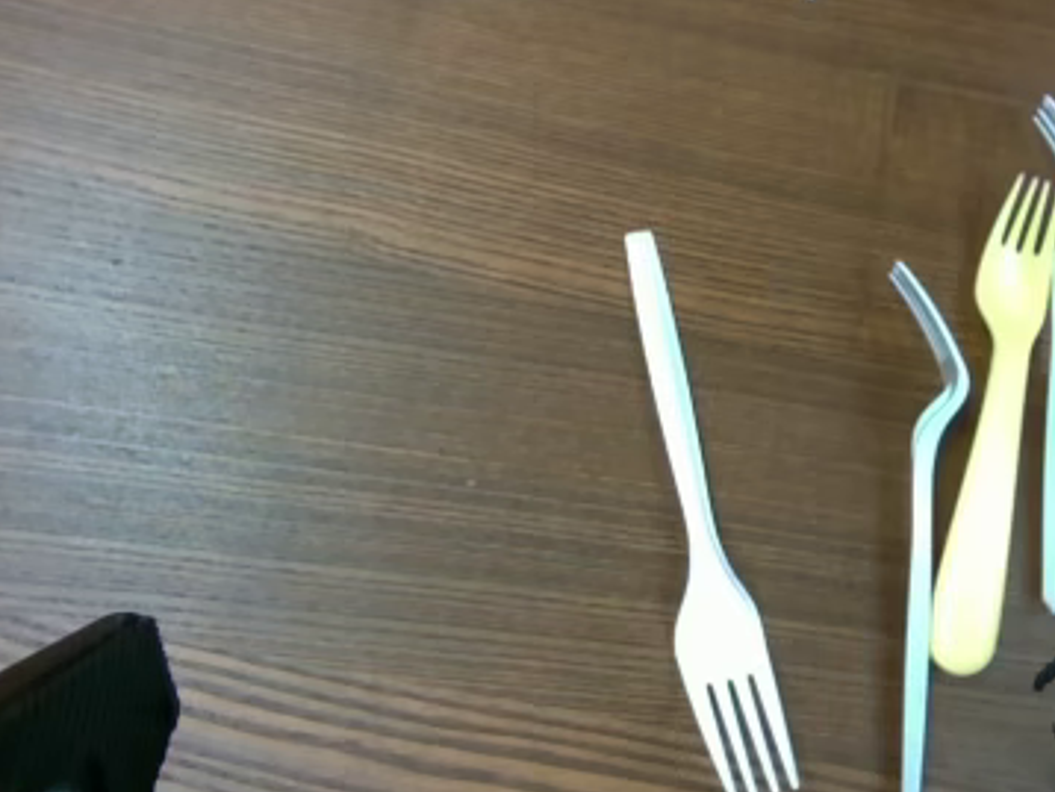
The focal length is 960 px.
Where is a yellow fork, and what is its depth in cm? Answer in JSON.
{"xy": [1018, 257], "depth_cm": 31.6}
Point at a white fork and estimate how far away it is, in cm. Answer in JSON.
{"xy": [723, 655], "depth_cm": 27.8}
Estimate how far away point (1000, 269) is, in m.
0.315
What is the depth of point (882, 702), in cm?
28.5
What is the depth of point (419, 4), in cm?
31.5
